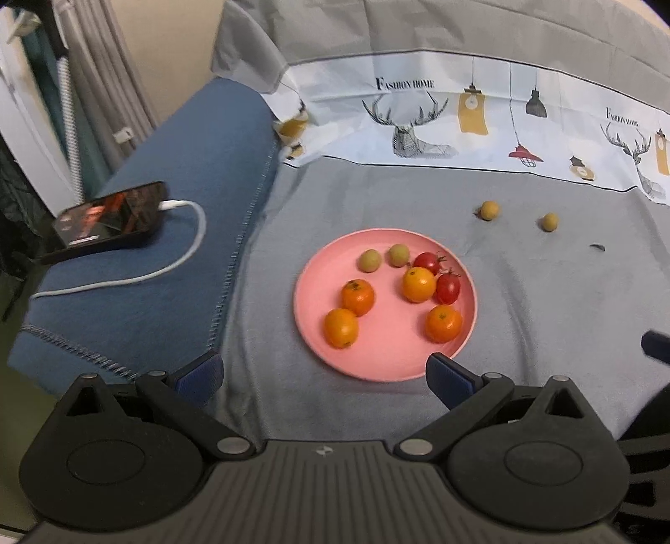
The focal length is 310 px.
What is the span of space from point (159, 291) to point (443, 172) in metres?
0.468

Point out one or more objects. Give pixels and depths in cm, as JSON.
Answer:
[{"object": "pink plate", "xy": [377, 364], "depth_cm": 30.1}, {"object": "gray cloth", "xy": [377, 201], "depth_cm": 45.7}, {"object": "blue blanket", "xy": [168, 251], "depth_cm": 25.1}, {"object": "charging phone", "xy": [113, 218], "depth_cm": 24.1}]

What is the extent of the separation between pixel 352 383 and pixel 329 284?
12.1cm

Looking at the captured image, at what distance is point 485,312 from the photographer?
0.323 m

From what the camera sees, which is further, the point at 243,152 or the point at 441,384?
the point at 243,152

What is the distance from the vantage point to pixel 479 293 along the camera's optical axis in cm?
34.1

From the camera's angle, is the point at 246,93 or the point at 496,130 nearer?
the point at 246,93

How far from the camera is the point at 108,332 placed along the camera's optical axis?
0.196 meters

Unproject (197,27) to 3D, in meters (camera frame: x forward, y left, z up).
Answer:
(0.592, 0.357, 0.696)

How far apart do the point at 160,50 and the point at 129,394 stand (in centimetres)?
100.6

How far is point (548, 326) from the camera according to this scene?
0.293 metres

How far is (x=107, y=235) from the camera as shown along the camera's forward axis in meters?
0.227

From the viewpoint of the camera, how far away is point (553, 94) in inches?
18.55

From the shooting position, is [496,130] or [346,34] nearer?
[346,34]

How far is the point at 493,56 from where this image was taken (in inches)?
17.87

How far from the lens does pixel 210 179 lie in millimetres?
338

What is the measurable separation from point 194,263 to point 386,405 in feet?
0.751

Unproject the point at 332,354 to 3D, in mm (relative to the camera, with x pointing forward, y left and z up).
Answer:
(307, -6, -75)
